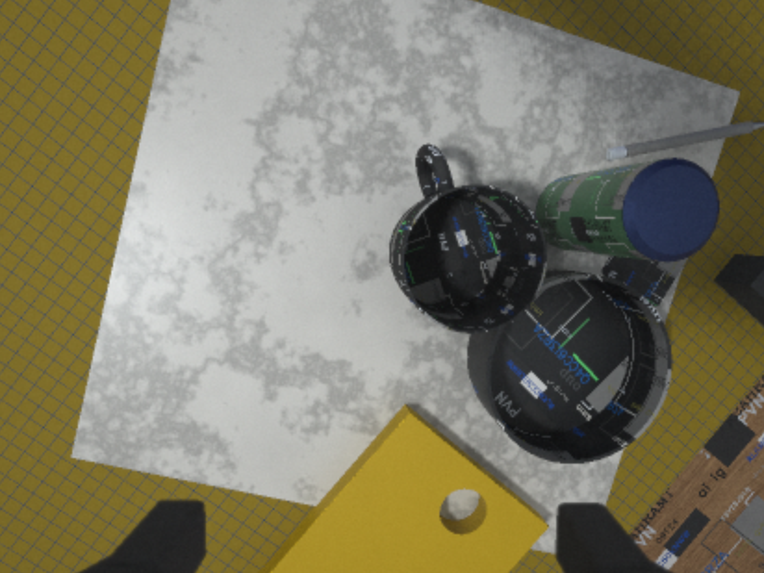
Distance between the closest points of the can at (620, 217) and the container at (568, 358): 0.014 m
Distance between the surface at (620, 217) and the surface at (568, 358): 0.163 m
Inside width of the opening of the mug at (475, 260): 0.082 m
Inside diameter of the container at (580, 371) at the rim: 0.122 m
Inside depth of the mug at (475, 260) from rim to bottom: 0.081 m
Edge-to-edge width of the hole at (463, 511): 0.035 m
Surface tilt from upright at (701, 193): 89°
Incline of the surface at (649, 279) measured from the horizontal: 0°
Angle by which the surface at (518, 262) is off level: 88°
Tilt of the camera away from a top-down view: 9°
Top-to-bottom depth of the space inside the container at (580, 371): 0.050 m
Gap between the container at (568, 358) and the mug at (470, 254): 0.006 m
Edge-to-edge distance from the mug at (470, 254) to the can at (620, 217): 0.027 m
